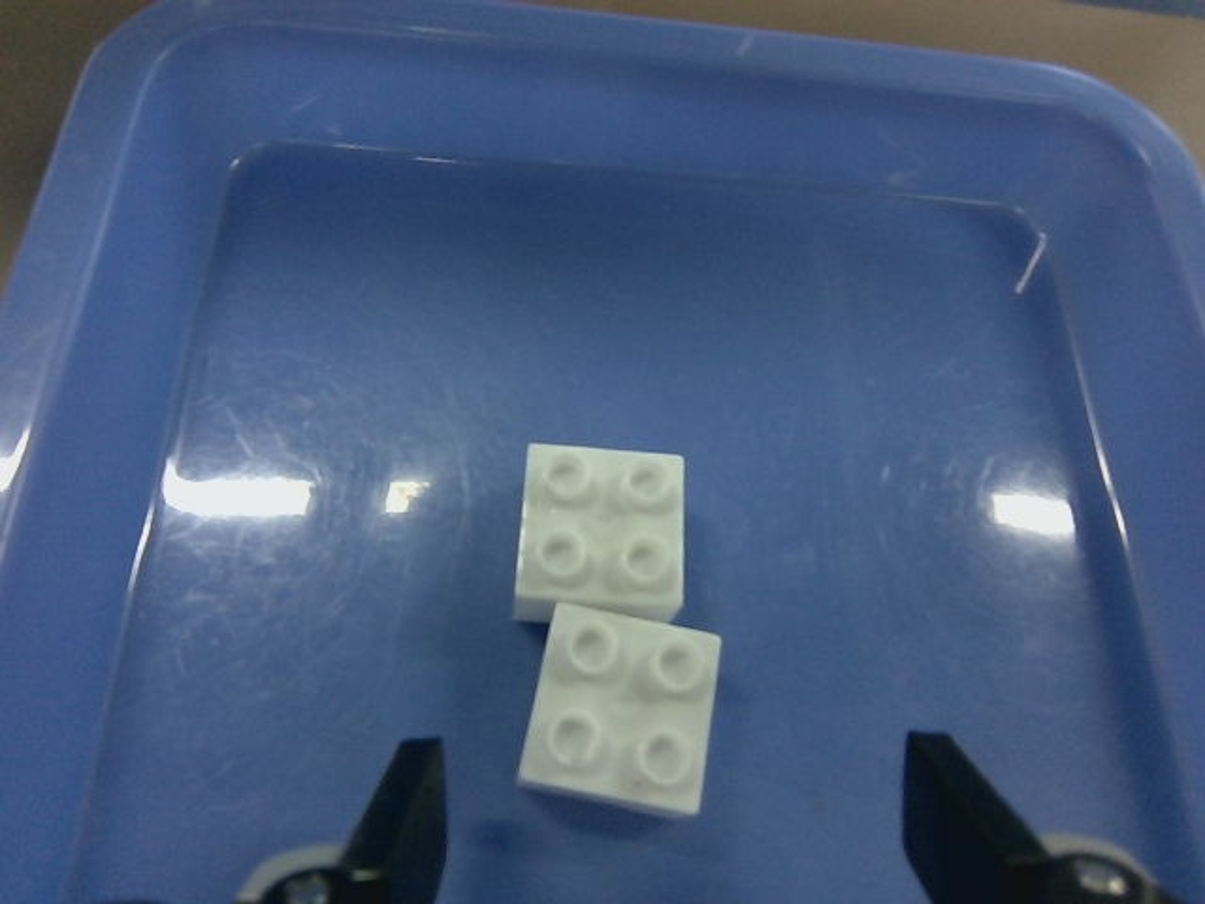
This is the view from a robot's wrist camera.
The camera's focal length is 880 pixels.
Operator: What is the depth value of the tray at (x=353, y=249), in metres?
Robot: around 0.216 metres
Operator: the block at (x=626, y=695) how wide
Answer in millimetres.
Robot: around 32 millimetres
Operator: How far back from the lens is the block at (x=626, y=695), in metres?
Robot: around 0.160 metres
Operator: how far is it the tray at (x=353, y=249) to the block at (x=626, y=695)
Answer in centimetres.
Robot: around 12.8 centimetres
